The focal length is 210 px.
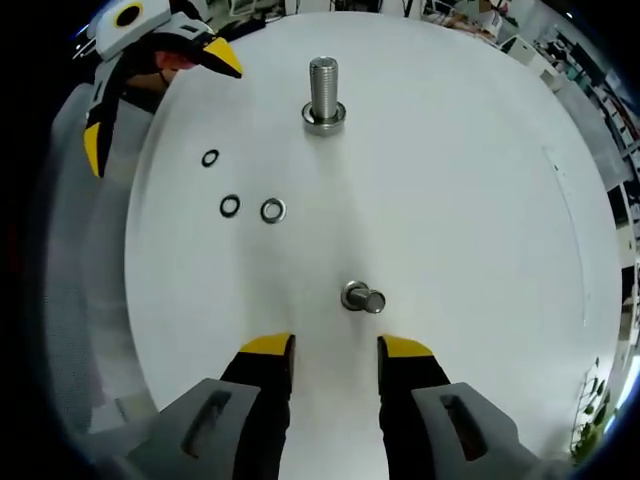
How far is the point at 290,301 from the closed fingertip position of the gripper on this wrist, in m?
0.039

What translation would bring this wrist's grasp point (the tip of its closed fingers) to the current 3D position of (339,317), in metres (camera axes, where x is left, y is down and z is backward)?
(-0.004, -0.014, -0.009)

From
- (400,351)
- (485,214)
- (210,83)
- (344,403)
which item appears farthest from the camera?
(210,83)

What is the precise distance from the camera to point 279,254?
5.67 inches

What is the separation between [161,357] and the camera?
12.6cm

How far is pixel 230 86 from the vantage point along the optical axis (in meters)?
0.187

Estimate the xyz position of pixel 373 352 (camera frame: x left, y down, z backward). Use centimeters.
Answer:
(-3.2, 7.3, -12.9)

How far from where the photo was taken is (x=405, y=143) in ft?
0.535

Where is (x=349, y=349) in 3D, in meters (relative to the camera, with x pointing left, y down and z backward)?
(-0.015, 0.070, -0.130)

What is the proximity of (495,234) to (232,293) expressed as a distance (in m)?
0.221

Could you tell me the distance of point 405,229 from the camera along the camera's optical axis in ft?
0.481

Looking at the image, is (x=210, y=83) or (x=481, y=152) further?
(x=210, y=83)

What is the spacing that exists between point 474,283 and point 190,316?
8.85 inches

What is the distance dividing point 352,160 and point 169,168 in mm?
182

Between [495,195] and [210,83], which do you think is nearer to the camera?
[495,195]

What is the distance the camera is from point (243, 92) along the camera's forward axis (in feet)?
0.598

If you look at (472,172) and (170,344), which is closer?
(170,344)

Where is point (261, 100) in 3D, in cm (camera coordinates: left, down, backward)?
(6.8, -15.1, -17.7)

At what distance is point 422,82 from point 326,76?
0.169 m

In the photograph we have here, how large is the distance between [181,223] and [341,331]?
15.5cm

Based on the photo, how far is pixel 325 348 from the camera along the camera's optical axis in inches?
5.13

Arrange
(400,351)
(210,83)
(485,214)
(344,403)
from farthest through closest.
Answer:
(210,83)
(485,214)
(344,403)
(400,351)

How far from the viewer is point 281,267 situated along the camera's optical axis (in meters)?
0.142

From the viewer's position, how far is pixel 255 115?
0.172 metres

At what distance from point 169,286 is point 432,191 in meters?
0.230

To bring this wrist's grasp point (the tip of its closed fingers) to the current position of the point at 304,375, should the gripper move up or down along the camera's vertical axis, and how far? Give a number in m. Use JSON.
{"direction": "down", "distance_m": 0.028}

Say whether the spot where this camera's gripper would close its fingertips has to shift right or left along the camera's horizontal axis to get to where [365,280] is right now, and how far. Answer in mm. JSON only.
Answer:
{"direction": "right", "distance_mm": 22}
